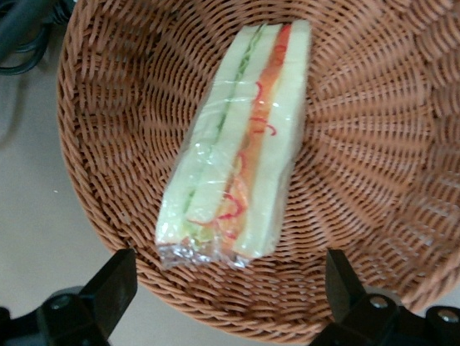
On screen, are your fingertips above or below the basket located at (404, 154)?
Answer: below
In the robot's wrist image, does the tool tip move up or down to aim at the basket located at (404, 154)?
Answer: up
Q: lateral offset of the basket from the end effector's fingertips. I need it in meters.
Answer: 0.114 to the right
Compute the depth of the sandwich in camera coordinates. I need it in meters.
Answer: 0.154
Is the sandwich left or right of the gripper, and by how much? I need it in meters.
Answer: 0.003 to the right
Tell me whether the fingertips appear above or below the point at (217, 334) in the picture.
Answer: above
